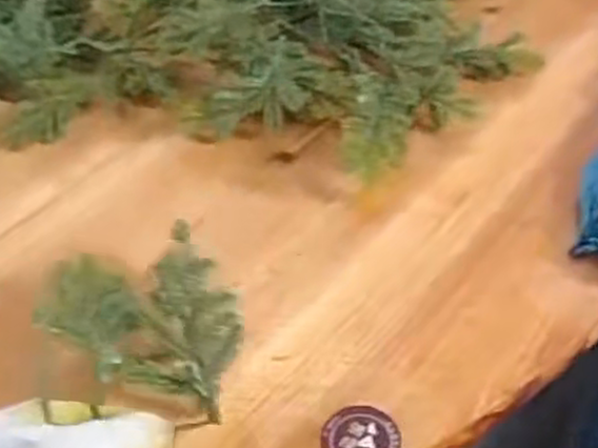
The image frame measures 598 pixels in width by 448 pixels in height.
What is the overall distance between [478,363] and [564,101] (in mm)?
221

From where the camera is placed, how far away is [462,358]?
0.375 m

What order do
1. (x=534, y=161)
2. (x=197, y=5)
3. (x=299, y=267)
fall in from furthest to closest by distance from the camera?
(x=197, y=5) > (x=534, y=161) > (x=299, y=267)

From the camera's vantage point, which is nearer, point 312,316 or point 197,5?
point 312,316

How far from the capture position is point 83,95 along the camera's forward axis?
0.530m

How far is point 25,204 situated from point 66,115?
7.9cm

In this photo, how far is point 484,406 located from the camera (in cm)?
35.6

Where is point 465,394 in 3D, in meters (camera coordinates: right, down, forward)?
(0.077, 0.079, 0.362)

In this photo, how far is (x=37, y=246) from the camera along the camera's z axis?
1.444ft

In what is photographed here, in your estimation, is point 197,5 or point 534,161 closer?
point 534,161

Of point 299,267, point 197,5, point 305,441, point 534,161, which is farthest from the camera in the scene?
point 197,5

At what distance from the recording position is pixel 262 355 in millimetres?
380

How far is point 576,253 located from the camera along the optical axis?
41.7 centimetres

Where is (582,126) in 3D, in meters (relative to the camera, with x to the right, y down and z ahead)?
(0.181, -0.062, 0.499)

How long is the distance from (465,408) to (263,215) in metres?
0.164

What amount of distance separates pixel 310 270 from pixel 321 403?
84 mm

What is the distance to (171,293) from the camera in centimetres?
37.8

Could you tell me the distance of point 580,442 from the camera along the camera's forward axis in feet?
1.766

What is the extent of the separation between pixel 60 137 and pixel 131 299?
18.4cm

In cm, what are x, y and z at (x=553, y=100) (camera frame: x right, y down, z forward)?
(16.8, -8.2, 51.7)

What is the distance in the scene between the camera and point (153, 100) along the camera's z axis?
53.3 centimetres

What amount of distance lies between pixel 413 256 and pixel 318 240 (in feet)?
0.176

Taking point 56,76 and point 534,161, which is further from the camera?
point 56,76
